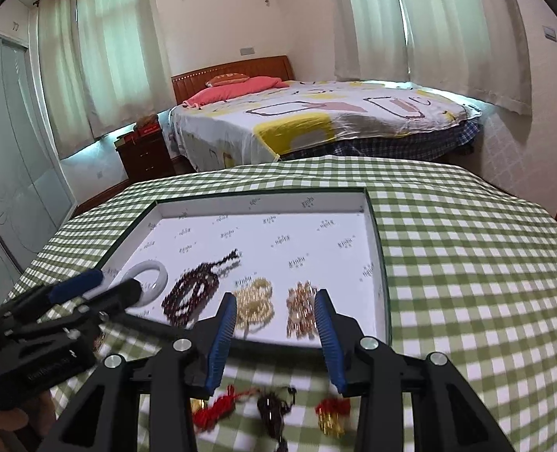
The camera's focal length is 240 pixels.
The red tassel at pixel (218, 407) lies at a distance from the brooch at pixel (301, 307) of about 10.5cm.
The surface at (221, 250) lies at a distance from the surface at (318, 67) of about 254.9cm.
The surface at (164, 65) lies at a distance from the surface at (102, 189) of about 144.8cm.
The surface at (457, 116) lies at a distance from the surface at (198, 233) of about 131.3cm.
Looking through the camera, the surface at (457, 116) is about 88.5cm away.
The distance between the lens and the brooch at pixel (301, 307) is 19.0cm.
